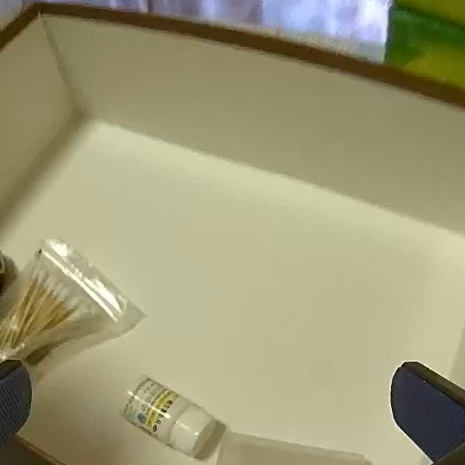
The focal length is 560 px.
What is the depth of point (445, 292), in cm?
32.2
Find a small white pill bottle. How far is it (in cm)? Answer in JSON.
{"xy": [169, 418], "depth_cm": 27.1}
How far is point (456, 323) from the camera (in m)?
0.311
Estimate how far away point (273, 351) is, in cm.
31.5
